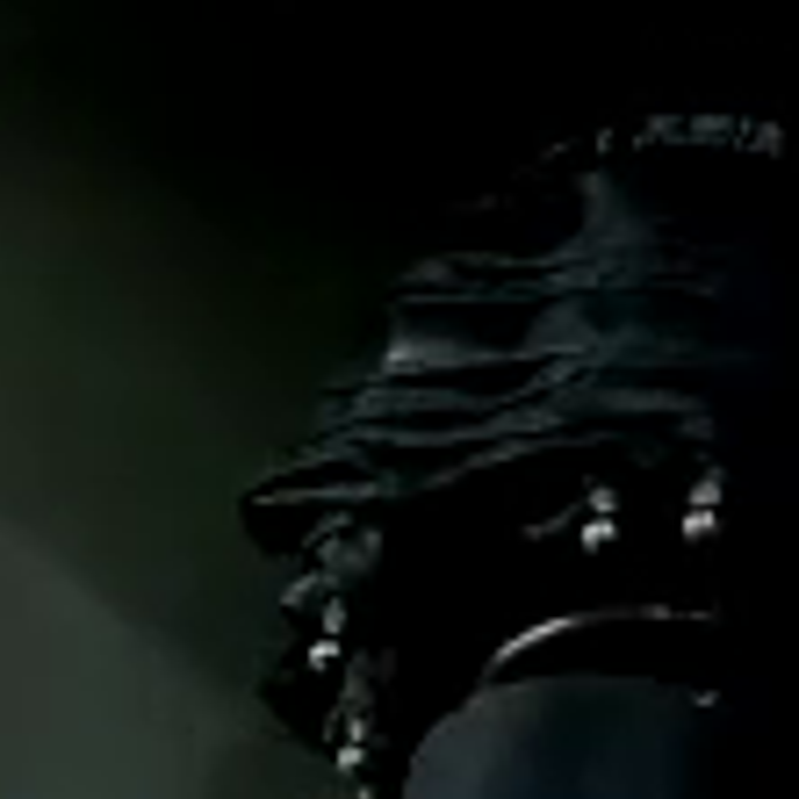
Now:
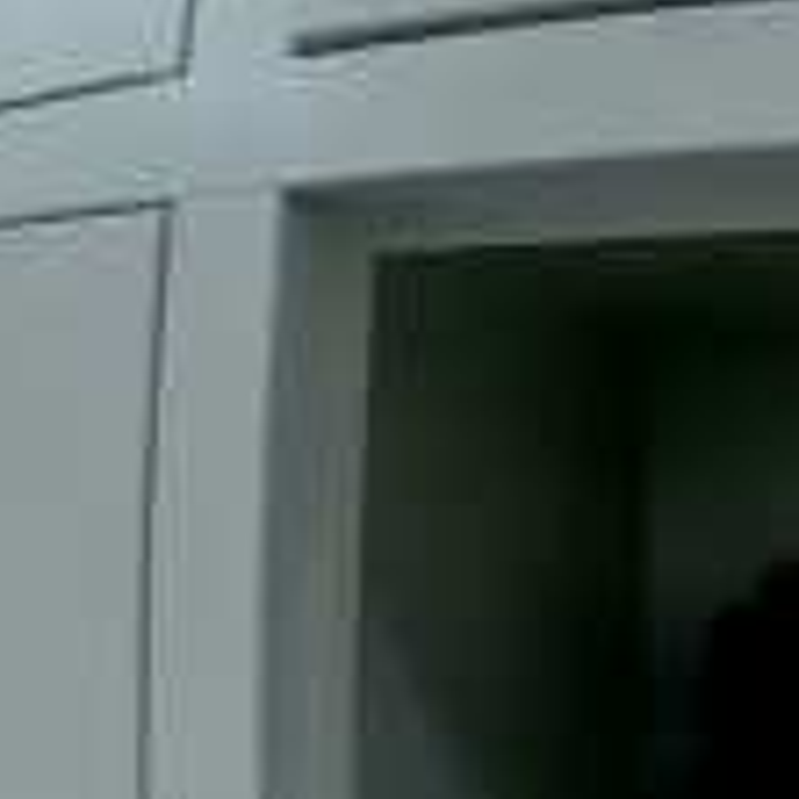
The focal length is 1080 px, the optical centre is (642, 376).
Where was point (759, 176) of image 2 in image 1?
out of view
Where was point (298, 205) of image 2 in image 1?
out of view
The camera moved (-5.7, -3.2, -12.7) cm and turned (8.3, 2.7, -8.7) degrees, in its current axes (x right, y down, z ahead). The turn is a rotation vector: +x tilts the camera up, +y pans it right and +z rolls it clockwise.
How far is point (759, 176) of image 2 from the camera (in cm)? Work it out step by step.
Same point in image 1: out of view, so can't triangulate
Depth by eye: about 20.5 cm
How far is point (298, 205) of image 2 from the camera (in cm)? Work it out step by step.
Same point in image 1: out of view, so can't triangulate
Depth by eye: about 22.7 cm
